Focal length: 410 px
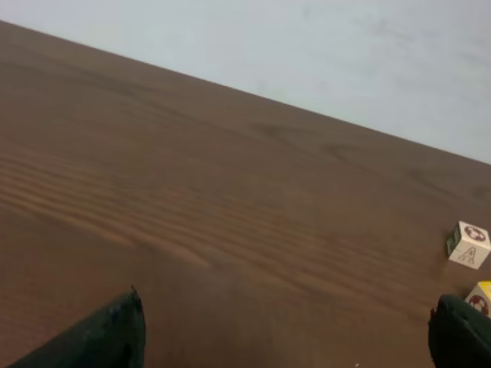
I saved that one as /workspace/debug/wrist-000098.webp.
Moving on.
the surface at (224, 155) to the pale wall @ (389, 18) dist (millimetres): 280
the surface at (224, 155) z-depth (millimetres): 457
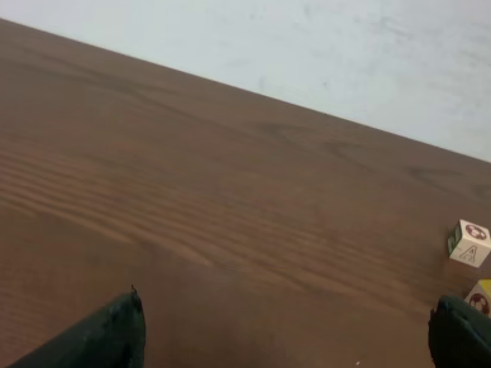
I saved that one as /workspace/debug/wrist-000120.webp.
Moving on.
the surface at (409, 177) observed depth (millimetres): 498
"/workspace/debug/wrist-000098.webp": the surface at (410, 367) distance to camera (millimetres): 285
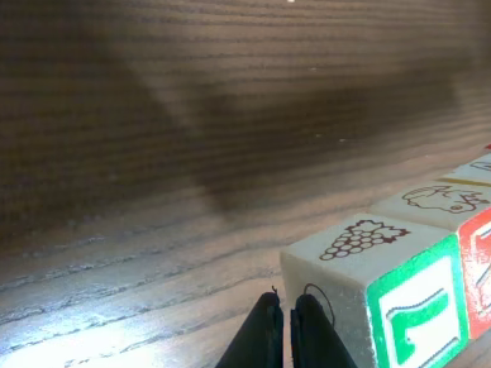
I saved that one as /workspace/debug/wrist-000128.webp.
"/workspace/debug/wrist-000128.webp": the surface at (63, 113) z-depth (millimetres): 117
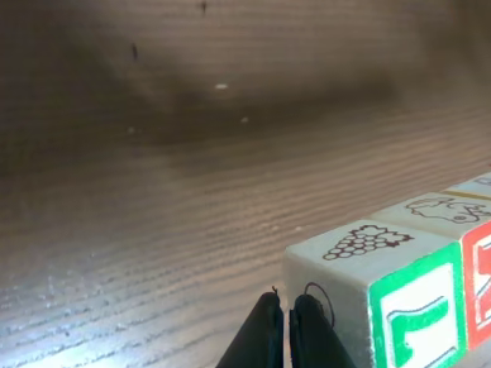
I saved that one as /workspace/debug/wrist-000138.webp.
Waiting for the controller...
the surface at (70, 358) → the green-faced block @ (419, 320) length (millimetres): 122
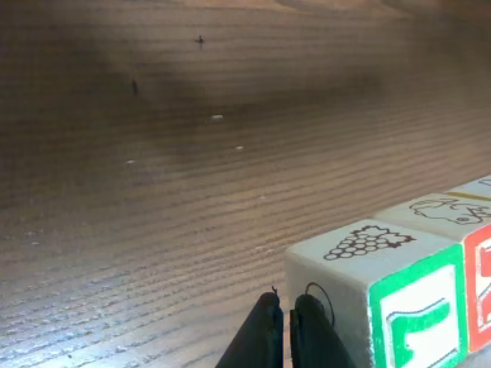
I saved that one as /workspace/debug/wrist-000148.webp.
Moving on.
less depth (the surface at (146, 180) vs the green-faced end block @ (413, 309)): green-faced end block @ (413, 309)
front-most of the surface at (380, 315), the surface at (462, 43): surface at (380, 315)
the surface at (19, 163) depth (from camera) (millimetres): 154
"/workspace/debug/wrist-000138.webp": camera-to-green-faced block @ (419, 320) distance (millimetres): 86
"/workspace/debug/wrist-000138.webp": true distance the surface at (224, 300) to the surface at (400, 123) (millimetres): 148
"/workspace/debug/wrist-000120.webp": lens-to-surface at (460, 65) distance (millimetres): 517
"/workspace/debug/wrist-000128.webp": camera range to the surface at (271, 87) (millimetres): 151
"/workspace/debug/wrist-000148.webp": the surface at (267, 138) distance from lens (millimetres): 206
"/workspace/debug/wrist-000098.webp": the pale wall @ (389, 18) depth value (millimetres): 506
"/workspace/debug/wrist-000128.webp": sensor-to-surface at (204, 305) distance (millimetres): 144
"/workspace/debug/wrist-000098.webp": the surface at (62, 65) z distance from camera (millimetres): 550
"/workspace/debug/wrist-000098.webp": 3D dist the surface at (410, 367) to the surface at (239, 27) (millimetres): 452
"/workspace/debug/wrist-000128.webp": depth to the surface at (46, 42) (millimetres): 113
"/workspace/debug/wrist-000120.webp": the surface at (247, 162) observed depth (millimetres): 451
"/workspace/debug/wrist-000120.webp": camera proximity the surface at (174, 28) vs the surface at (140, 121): surface at (140, 121)
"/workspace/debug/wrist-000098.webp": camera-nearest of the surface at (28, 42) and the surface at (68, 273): surface at (68, 273)
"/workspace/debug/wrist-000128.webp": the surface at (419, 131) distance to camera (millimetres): 197
